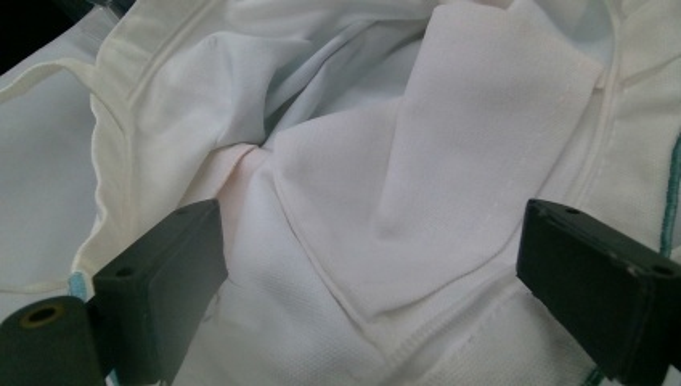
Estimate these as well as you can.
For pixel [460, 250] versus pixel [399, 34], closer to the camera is pixel [460, 250].
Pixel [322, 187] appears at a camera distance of 15 centimeters.
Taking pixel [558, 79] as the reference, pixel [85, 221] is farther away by 12 centimeters.
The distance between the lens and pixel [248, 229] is 13 centimeters.
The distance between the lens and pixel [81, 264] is 10 centimeters.
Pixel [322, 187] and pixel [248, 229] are 4 centimeters apart.
